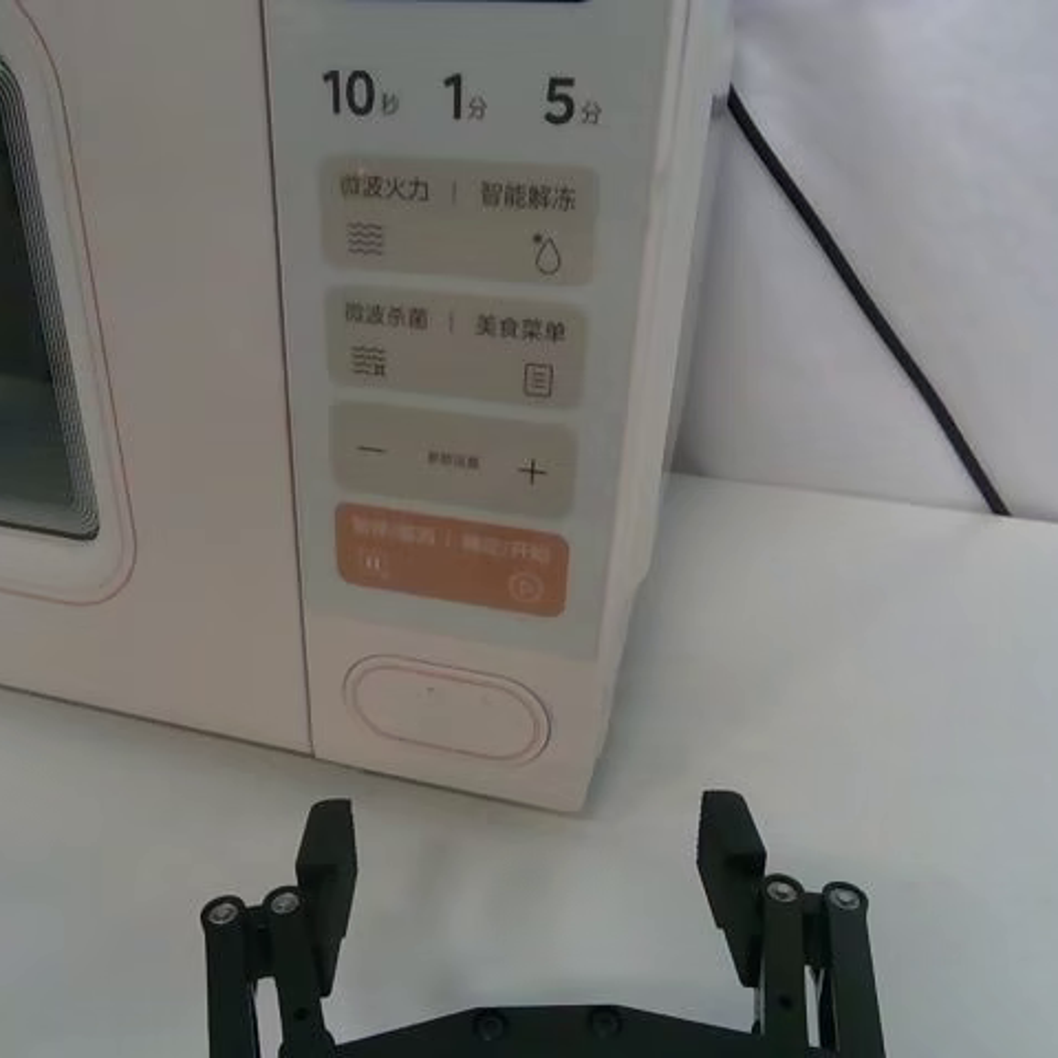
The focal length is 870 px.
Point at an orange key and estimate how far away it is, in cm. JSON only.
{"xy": [457, 571], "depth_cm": 21.1}
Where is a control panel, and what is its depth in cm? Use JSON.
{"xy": [457, 331], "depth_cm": 18.5}
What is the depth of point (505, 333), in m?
0.182
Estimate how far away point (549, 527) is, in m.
0.200
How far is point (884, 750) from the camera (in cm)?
29.0
